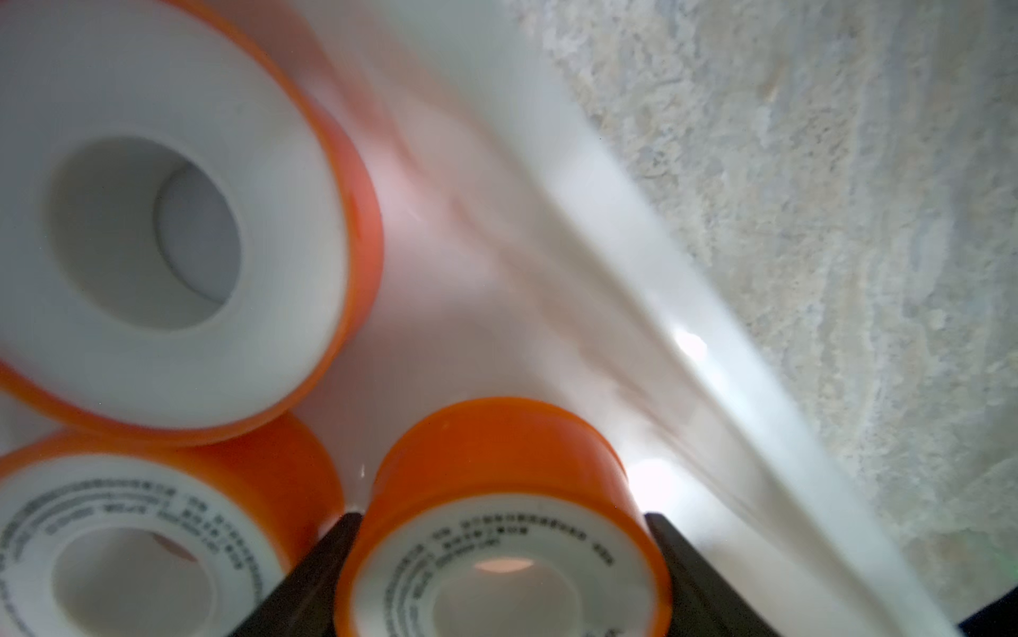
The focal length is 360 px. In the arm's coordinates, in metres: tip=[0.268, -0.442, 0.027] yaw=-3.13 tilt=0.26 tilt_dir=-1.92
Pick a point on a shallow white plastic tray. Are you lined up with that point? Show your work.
Shallow white plastic tray: pixel (542, 297)
Where the gripper would land: (499, 489)
Gap right in the image ≈ 0.012 m
Gap up in the image ≈ 0.056 m
Image right, in the arm's axes = (cos(yaw), sin(yaw)) = (cos(-3.13), sin(-3.13)) = (-1.000, -0.012)
Image up, in the arm's axes = (-sin(yaw), cos(yaw)) = (0.012, -1.000)
Move = gap right × image right + gap up × image up = 0.012 × (-1.000, -0.012) + 0.056 × (0.012, -1.000) = (-0.011, -0.056) m
Goal = tip + move = (0.268, -0.442) + (-0.011, -0.056) = (0.257, -0.498) m
Distance to move = √((-0.011)² + (-0.056)²) = 0.057 m
Lined up (within 0.02 m)? 0.057 ≥ 0.02, so no
